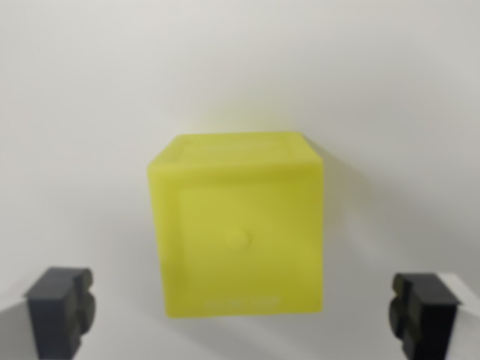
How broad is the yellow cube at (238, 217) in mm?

54

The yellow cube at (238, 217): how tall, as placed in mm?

51

